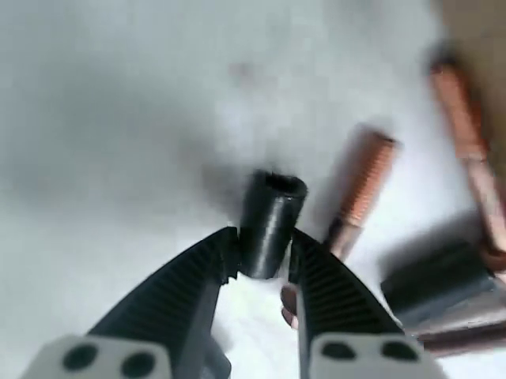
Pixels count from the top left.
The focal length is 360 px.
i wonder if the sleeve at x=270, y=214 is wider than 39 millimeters No.
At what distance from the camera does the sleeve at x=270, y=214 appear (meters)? 0.111
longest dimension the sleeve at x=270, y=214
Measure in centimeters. 3.8
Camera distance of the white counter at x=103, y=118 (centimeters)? 11.1
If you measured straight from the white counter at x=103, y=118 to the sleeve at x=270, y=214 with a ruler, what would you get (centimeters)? 6.0
